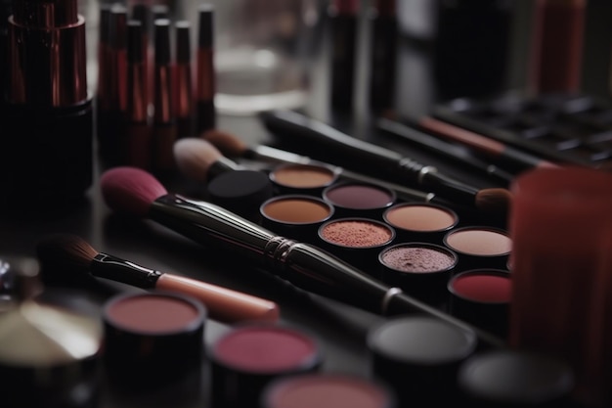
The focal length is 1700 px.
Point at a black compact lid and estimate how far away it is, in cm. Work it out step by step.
Position in the image: (420, 341)
Opposite edges: (368, 340), (475, 343)
Apparent size = sqrt((475 - 368)^2 + (343 - 340)^2) = 107 px
Actual size: about 3.6 cm
Distance = focal length * actual size / apparent size = 1700 * 3.6 / 107 = 57.2 cm
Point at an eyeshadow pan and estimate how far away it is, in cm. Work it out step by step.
Position in the image: (265, 349)
Opposite edges: (214, 348), (316, 349)
Apparent size = sqrt((316 - 214)^2 + (349 - 348)^2) = 102 px
Actual size: about 3.4 cm
Distance = focal length * actual size / apparent size = 1700 * 3.4 / 102 = 56.7 cm
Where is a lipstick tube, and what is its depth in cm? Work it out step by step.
Position in the image: (162, 101)
Opposite edges: (162, 19), (164, 173)
Apparent size = sqrt((164 - 162)^2 + (173 - 19)^2) = 154 px
Actual size: about 7.3 cm
Distance = focal length * actual size / apparent size = 1700 * 7.3 / 154 = 80.6 cm
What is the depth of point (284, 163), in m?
0.795
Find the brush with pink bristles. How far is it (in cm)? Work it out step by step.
Position in the image: (262, 246)
Opposite edges: (101, 178), (500, 345)
Apparent size = sqrt((500 - 101)^2 + (345 - 178)^2) = 433 px
Actual size: about 17.3 cm
Distance = focal length * actual size / apparent size = 1700 * 17.3 / 433 = 67.9 cm
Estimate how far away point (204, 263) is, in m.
0.695
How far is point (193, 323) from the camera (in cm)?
58.9
